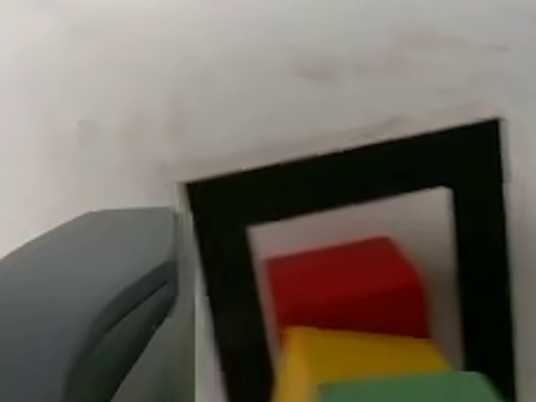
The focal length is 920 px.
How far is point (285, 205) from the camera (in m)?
0.275
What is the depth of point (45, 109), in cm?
26.2
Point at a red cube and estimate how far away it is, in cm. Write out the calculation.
Position in the image: (363, 287)
Endpoints: (269, 292), (424, 287)
Size in pixels = √((424 - 269)² + (292 - 287)²) = 155 px
Actual size ≈ 4.3 cm
Distance from the camera = focal length · actual size / size in pixels = 920 · 4.3 / 155 = 25.5 cm
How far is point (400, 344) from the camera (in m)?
0.243
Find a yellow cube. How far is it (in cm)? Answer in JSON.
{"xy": [316, 356], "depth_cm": 23.0}
